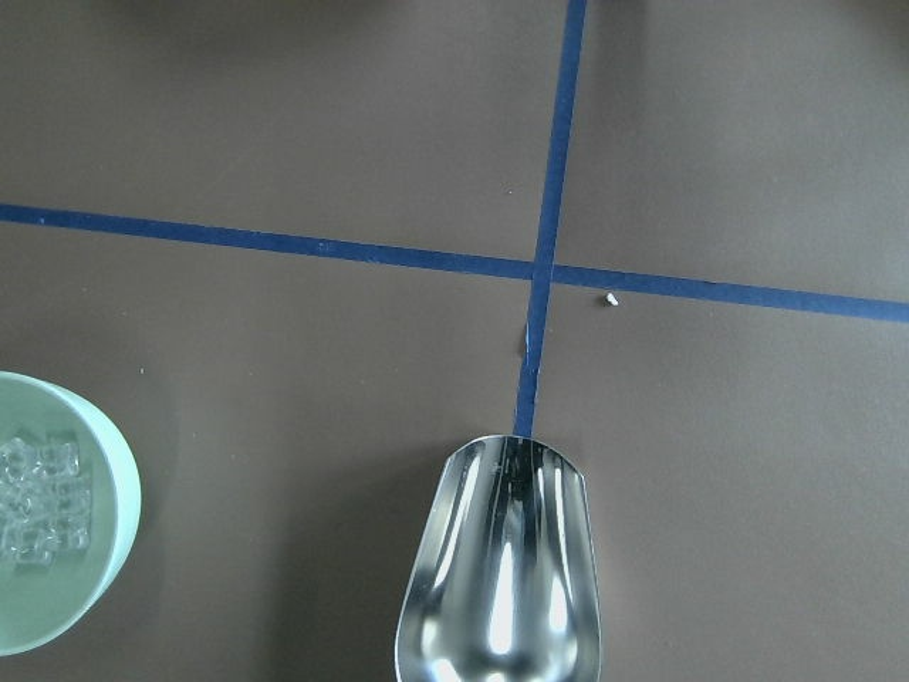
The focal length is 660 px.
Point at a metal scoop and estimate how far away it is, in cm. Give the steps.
Pixel: (500, 600)
Endpoints: (416, 559), (592, 559)
Size in the image = 592 - 416 = 176 px
Actual size: about 8.7 cm
Depth = focal length * actual size / size in the image = 660 * 8.7 / 176 = 32.6 cm
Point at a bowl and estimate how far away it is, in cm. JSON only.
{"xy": [46, 596], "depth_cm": 34.8}
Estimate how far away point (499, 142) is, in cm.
35.7
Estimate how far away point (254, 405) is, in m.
0.36
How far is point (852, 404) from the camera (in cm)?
33.8
